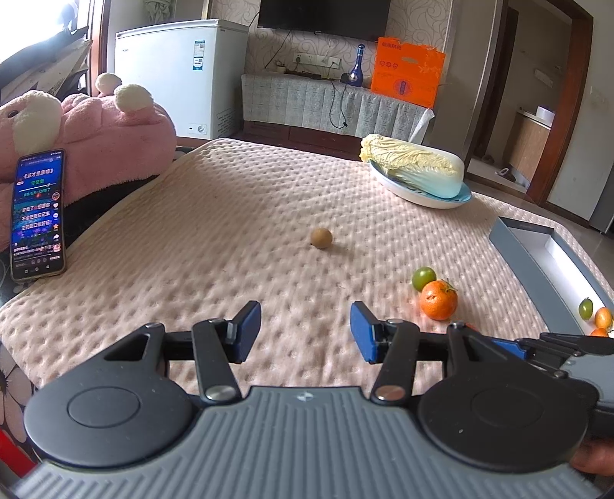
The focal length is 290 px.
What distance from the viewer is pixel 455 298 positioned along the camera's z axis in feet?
0.809

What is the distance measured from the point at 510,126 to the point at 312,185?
11.992 ft

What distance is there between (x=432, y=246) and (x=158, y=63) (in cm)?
186.5

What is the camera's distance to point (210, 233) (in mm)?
312

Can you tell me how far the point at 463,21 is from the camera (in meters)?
1.384

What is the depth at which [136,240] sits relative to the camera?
0.284 metres

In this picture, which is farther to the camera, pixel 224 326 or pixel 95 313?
pixel 95 313

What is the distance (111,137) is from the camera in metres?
0.297

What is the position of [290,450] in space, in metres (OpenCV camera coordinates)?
(-0.003, 0.039, 0.042)

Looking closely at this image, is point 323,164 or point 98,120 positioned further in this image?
point 323,164

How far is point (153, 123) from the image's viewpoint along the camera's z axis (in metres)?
0.346

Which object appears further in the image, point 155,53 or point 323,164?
point 155,53

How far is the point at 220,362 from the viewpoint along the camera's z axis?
0.073 m

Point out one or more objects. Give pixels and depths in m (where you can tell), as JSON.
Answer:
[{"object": "pink plush toy", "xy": [96, 142], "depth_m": 0.283}, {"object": "lit phone", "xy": [37, 215]}, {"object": "small green fruit", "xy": [585, 308]}]

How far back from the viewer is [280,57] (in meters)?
1.848

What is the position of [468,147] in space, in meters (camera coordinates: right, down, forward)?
(1.292, -0.741, 1.937)

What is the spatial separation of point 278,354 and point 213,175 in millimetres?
323

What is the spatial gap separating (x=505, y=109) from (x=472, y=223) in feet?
11.303
